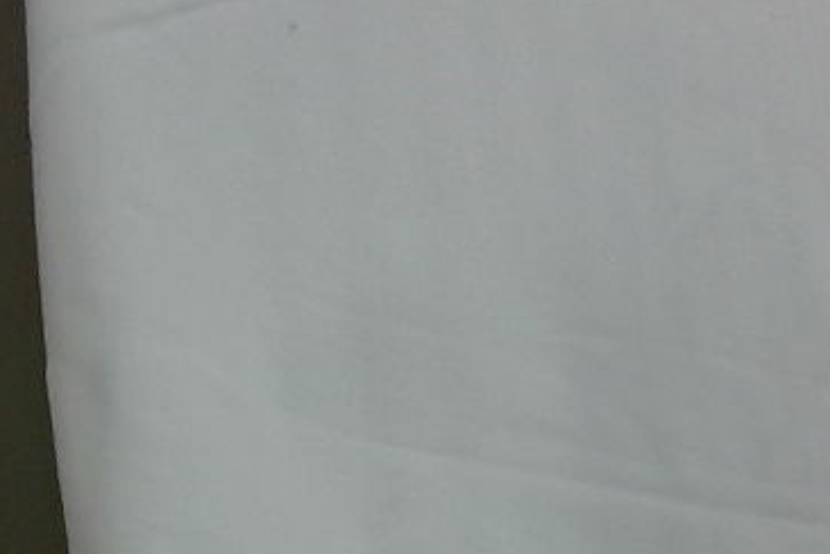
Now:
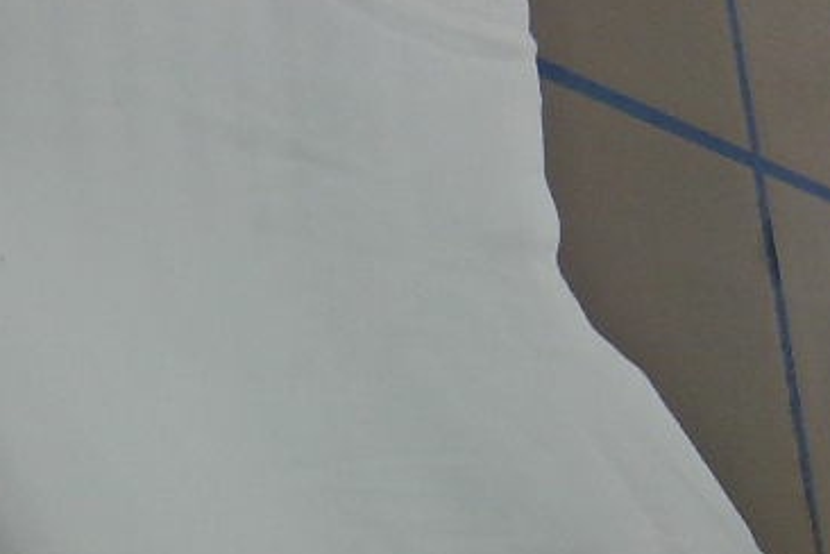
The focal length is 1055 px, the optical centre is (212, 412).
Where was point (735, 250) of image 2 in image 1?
out of view
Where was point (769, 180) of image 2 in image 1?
out of view
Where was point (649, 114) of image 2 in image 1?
out of view
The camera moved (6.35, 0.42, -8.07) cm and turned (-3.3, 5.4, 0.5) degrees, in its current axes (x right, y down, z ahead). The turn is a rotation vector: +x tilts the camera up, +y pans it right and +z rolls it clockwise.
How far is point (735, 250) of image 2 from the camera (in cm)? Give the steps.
Match in image 1: out of view, so can't triangulate
Estimated depth ≈ 57.8 cm
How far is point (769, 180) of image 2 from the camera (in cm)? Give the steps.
Match in image 1: out of view, so can't triangulate
Estimated depth ≈ 62.1 cm
